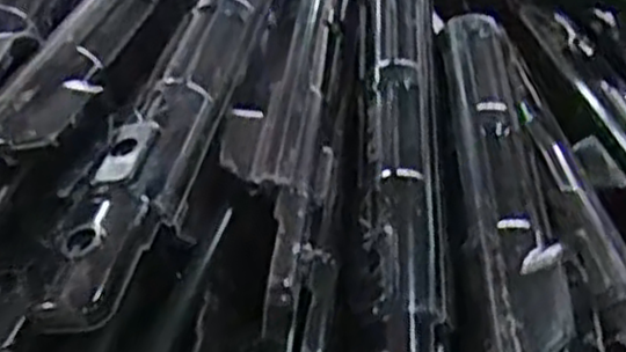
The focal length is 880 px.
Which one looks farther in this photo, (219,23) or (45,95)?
(219,23)

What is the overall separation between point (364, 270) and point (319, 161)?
0.135ft

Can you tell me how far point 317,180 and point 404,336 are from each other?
0.059 metres

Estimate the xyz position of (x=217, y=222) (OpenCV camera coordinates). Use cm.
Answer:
(-2.9, 1.4, 27.1)

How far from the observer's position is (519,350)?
0.761ft

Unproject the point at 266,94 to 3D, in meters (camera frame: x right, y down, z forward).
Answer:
(-0.016, -0.027, 0.296)

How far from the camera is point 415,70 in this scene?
1.017 ft

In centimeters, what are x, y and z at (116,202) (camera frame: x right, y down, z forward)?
(-5.4, 0.7, 24.4)

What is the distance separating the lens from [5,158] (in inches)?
9.86

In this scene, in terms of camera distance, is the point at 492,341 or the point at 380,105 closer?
the point at 492,341

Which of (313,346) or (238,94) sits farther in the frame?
(238,94)

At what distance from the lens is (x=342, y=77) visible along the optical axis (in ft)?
1.027

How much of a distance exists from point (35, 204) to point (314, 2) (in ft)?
0.451

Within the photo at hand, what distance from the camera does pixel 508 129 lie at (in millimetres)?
295

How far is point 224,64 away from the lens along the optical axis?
0.298 metres

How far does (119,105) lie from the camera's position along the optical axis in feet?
0.887

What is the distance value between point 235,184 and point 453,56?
0.332 ft

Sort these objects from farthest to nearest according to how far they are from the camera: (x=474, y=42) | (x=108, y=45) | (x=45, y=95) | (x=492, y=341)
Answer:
1. (x=474, y=42)
2. (x=108, y=45)
3. (x=45, y=95)
4. (x=492, y=341)

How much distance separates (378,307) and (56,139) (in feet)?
0.340

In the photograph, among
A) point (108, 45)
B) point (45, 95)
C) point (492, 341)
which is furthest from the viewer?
point (108, 45)

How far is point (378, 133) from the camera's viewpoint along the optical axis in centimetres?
29.3

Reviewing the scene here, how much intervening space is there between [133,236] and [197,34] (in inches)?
3.64

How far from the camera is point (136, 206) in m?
0.243
